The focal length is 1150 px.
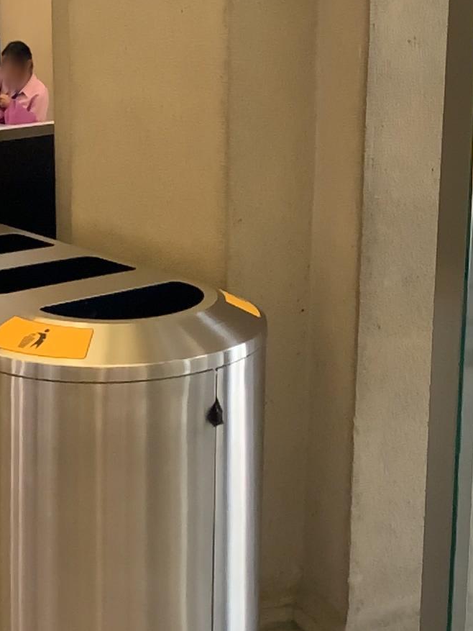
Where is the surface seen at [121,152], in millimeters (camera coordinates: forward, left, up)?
(2521, 249, 355)

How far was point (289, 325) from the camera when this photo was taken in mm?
2423

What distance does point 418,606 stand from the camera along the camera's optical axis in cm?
232

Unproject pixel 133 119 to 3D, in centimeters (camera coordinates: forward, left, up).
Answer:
(247, 22, 42)

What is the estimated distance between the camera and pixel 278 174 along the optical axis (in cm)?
232

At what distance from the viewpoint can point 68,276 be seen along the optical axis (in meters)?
2.31

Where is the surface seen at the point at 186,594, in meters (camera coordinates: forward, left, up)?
(1.95, 0.08, -0.45)

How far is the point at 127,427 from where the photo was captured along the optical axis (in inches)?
71.8

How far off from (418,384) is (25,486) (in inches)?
33.6

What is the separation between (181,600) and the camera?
1.93 metres

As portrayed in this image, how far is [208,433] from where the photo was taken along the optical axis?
1.93 meters

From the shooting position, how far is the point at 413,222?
226 centimetres

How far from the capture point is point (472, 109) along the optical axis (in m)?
1.67
